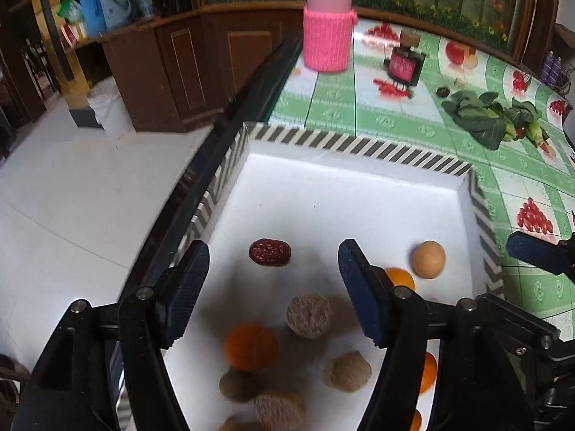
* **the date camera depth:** 6.4 inches
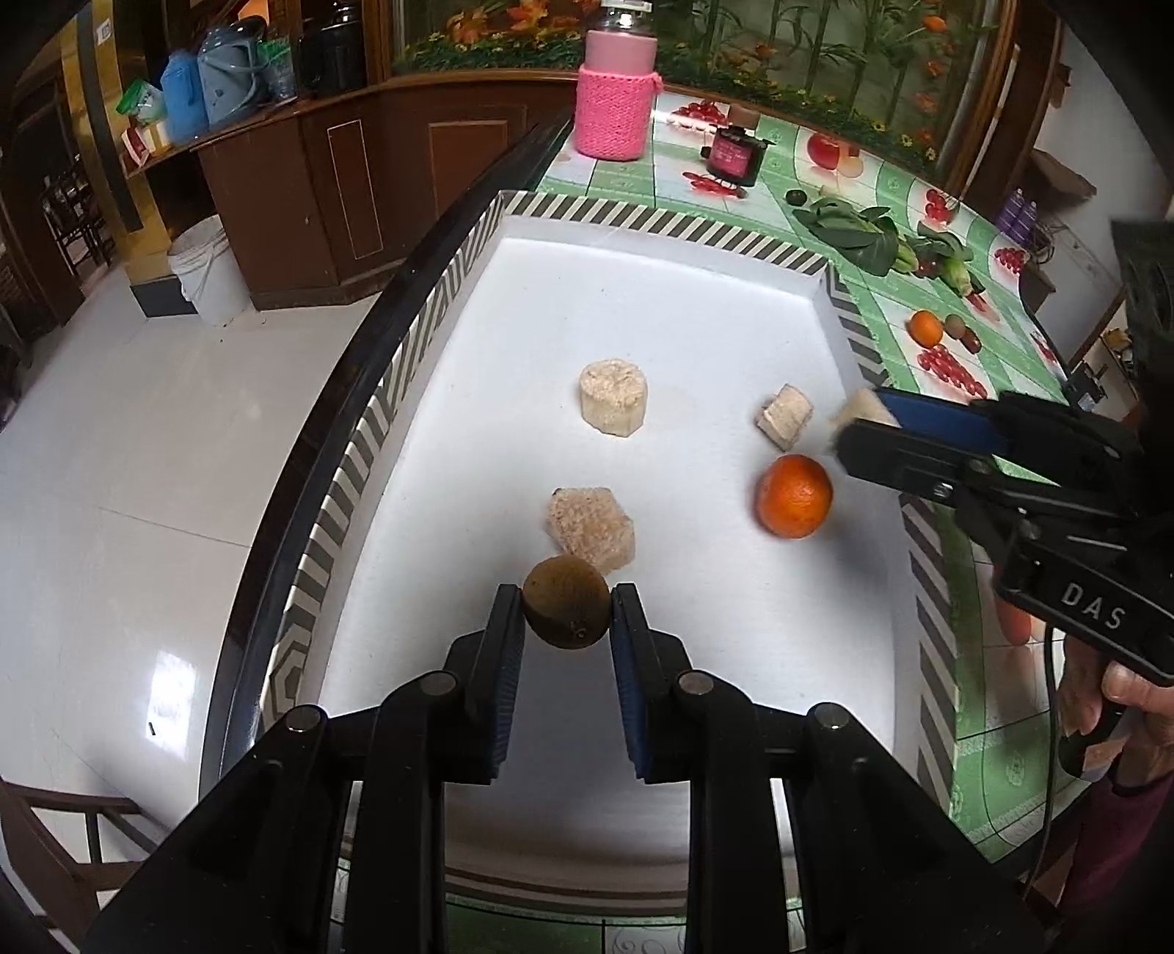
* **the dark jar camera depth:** 13.9 inches
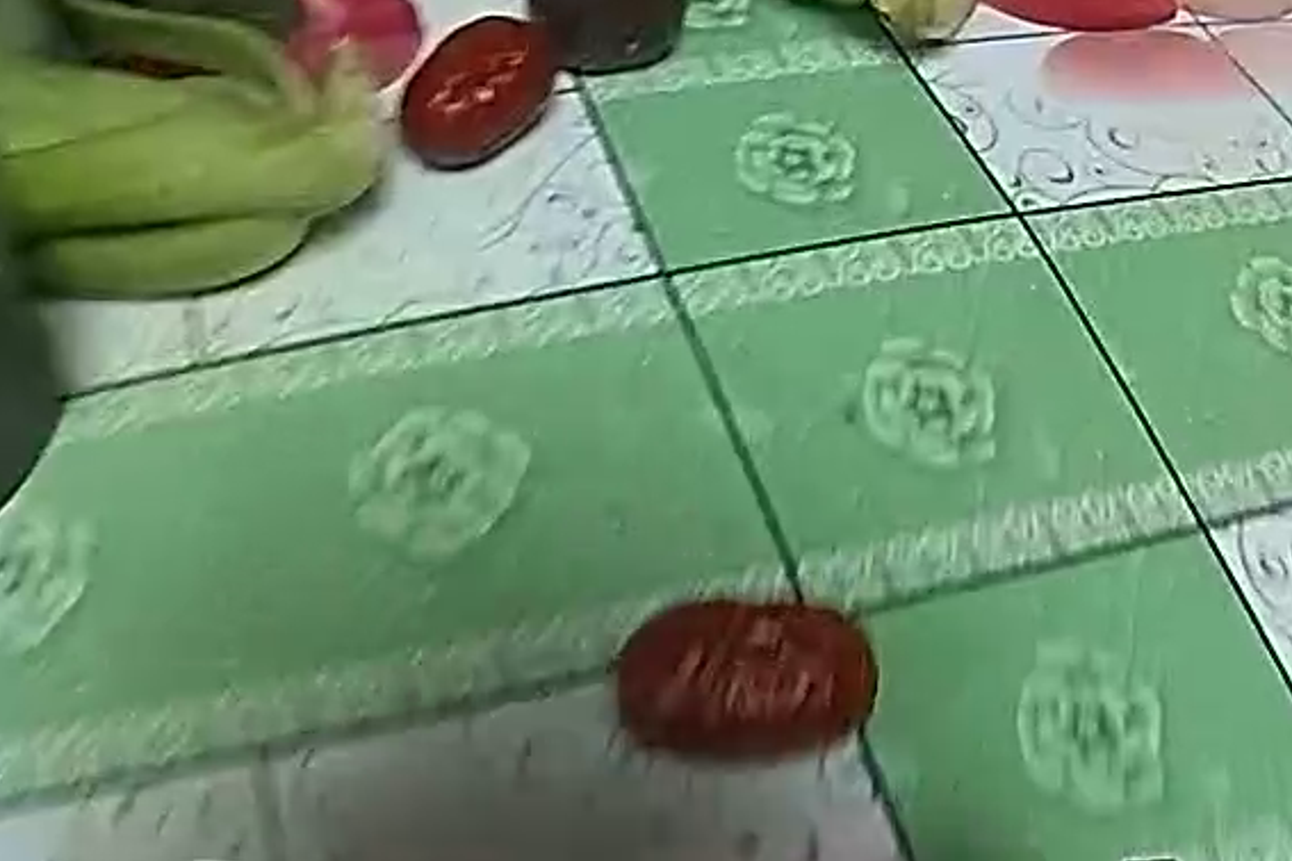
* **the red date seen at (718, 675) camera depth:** 6.5 inches
